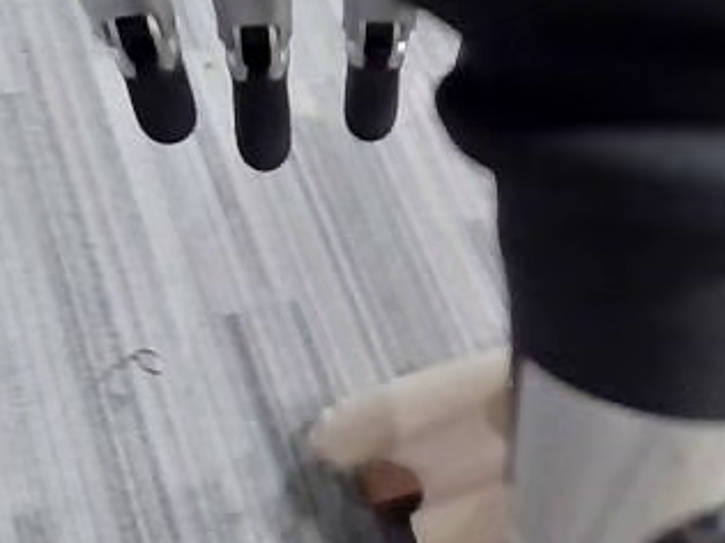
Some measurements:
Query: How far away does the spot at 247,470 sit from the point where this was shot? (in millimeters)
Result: 629
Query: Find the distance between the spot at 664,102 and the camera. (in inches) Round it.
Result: 2
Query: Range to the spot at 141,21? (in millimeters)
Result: 131
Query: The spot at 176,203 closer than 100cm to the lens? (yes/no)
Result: yes
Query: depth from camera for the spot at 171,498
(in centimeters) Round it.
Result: 59
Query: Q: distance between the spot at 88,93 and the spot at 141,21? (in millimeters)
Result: 645
